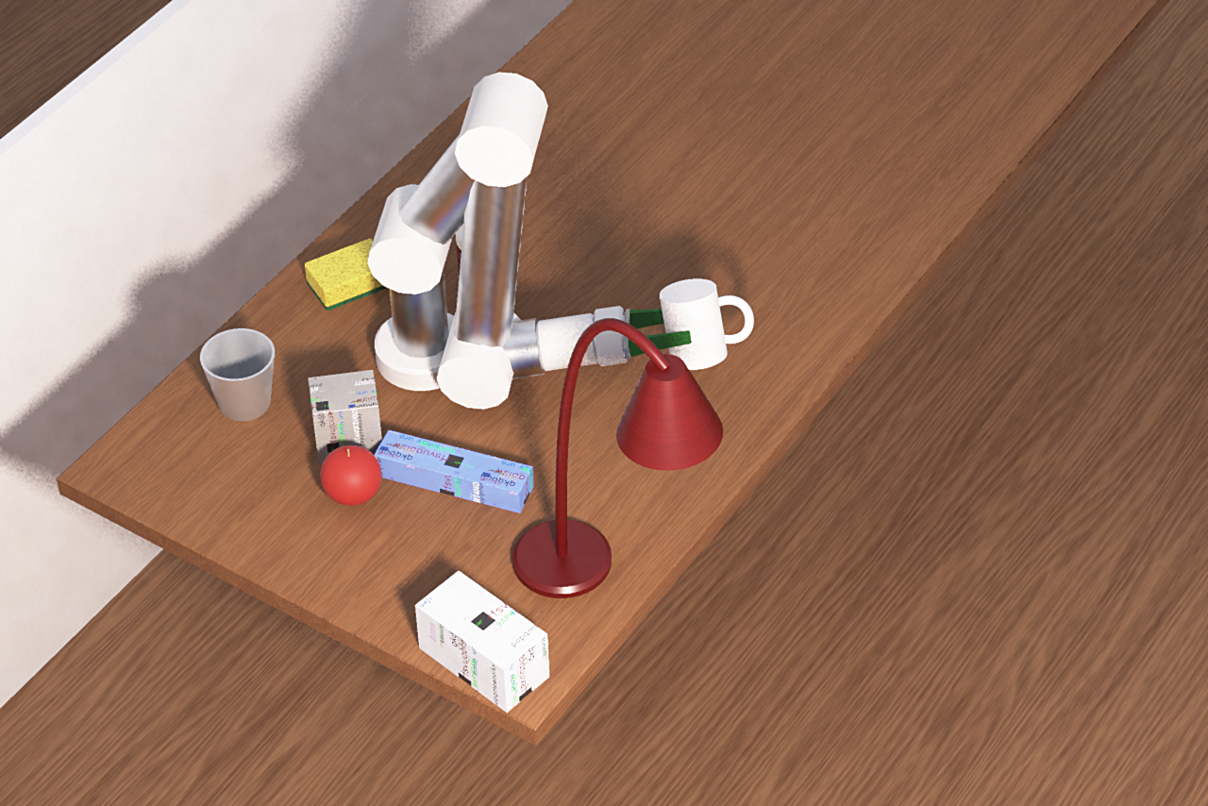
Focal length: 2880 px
**Question:** What's the distance to pixel (6, 569) from the camera position?
**Answer:** Approximately 3.7 metres.

**Question:** How far does the cup at (240, 372) lie from the point of view of this shot?
**Answer:** Depth: 3.4 metres.

**Question:** How far off is the box at (344, 411) from whoever took this picture?
**Answer:** Looks like 3.3 metres.

